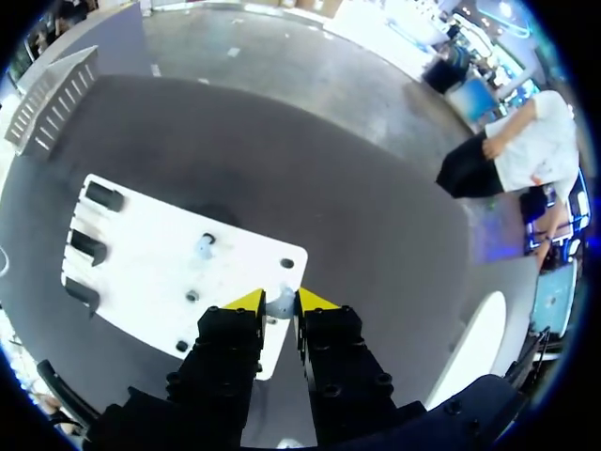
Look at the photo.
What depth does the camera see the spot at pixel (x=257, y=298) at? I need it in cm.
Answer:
Roughly 9.8 centimeters.
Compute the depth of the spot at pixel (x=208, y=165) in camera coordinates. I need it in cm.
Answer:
Roughly 20.0 centimeters.
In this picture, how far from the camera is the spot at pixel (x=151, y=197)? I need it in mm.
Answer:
Roughly 179 millimeters.
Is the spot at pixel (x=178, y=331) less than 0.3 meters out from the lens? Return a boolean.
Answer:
True
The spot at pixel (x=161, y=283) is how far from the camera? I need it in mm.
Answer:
Roughly 162 millimeters.
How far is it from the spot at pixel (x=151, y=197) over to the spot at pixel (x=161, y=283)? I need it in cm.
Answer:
Roughly 9.2 centimeters.
